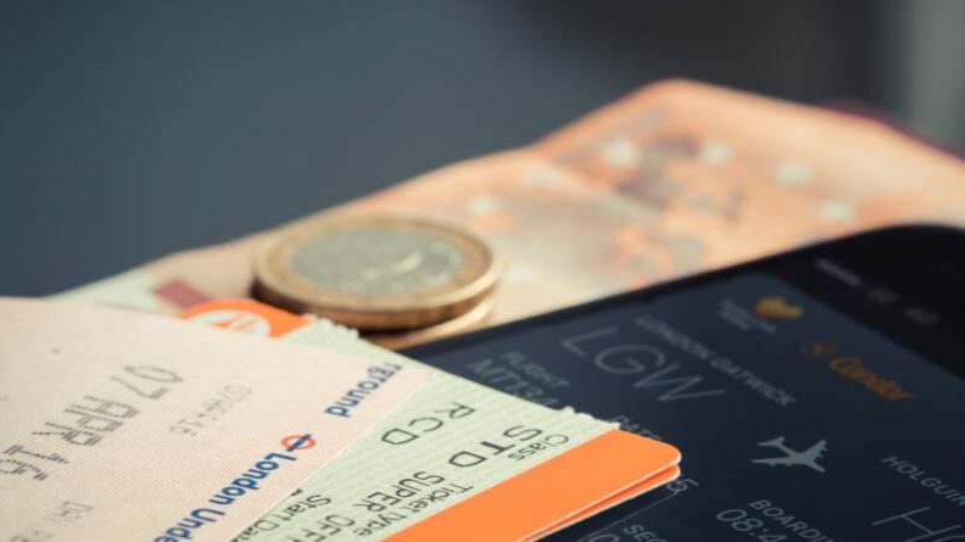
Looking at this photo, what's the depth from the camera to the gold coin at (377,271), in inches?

approx. 8.3 inches

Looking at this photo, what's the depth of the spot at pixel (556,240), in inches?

approx. 9.1 inches

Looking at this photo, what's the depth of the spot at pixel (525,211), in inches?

approx. 9.4 inches

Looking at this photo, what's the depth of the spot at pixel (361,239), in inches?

approx. 8.6 inches

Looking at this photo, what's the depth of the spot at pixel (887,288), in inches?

approx. 8.0 inches

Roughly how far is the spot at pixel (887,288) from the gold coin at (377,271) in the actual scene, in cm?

approx. 4.8 centimetres

